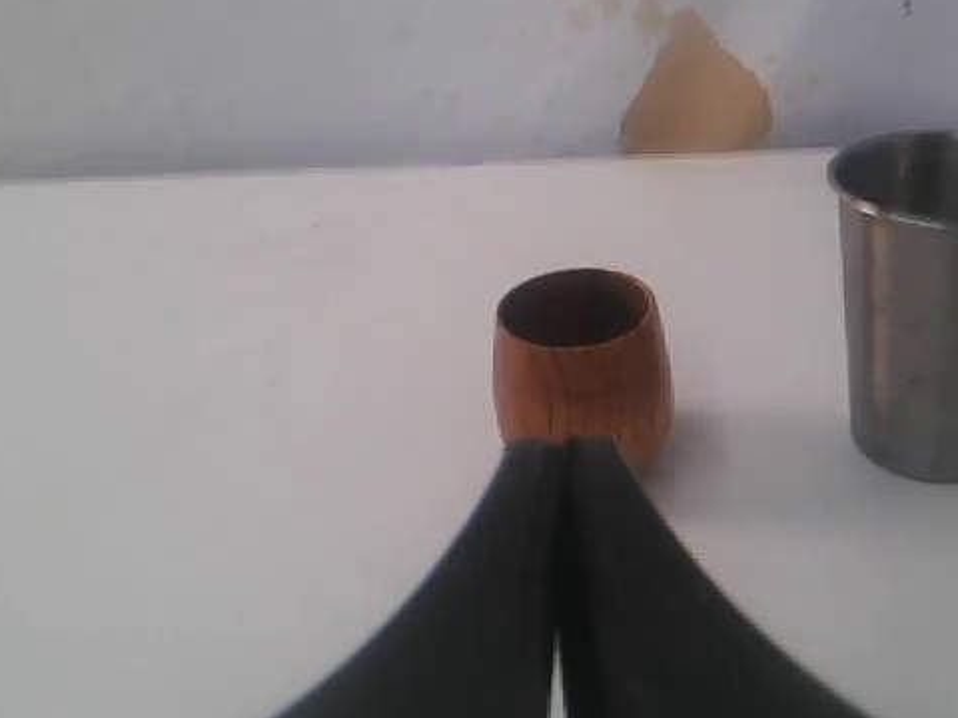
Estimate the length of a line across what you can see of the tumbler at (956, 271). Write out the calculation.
Actual size ~ 14.3 cm
Edges: (956, 134), (956, 481)
Size in the image = 481 - 134 = 347 px
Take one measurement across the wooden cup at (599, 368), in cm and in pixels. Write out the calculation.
Actual size ~ 7.3 cm
Edges: (493, 368), (669, 368)
Size in the image = 669 - 493 = 176 px
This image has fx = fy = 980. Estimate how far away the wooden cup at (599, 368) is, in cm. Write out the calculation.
Depth = focal length * actual size / size in the image = 980 * 7.3 / 176 = 40.6 cm
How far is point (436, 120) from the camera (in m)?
0.802
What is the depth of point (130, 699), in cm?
33.9
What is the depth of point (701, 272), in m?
0.583
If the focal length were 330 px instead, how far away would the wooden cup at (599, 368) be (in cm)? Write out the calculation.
Depth = focal length * actual size / size in the image = 330 * 7.3 / 176 = 13.7 cm
